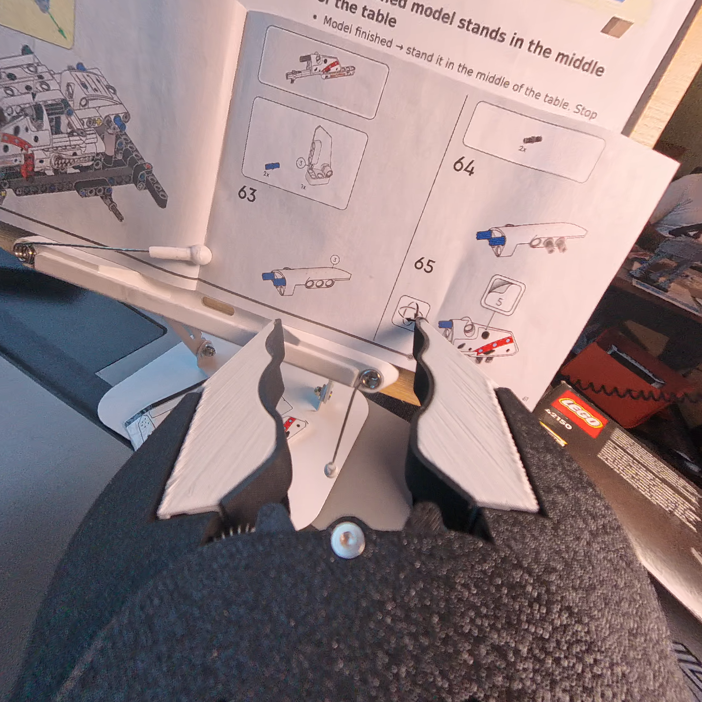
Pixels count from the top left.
Point [656, 355] vs point [436, 283], which is nearer the lens?
point [436, 283]
I want to know how far point [217, 383] is from point [436, 283]. Report lengths in inches. Roughly is fine.
4 inches
Tell me the distance between point [0, 252] and point [499, 149]. Report lengths in inches. Roughly is fine.
20 inches
What's the camera's distance to point [217, 383] in inches? Roughly is fine.
4 inches
Between point [0, 252] and point [499, 149], which is at greater depth?
point [0, 252]
Checking: how far is point [74, 12] from my camera right now in inches? Roughly is fine.
5 inches
How far apart, point to point, are point [74, 12] and point [363, 141] in inches? Roughly is fine.
5 inches
